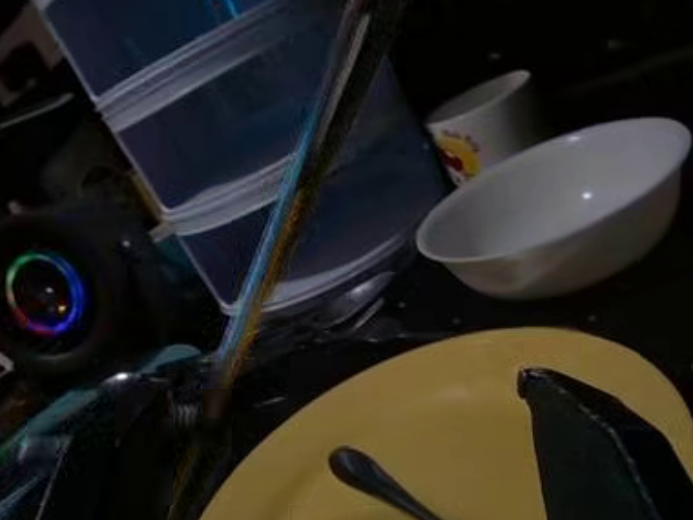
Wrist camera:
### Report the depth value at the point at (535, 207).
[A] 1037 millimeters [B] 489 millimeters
[B]

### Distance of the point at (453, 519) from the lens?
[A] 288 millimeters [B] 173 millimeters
[A]

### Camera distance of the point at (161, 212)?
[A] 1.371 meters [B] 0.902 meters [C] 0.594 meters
[C]

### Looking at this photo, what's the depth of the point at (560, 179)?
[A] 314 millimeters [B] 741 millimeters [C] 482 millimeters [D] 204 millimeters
[C]

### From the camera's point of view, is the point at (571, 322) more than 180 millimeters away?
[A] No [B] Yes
[B]

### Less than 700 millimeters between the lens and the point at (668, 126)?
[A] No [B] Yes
[B]

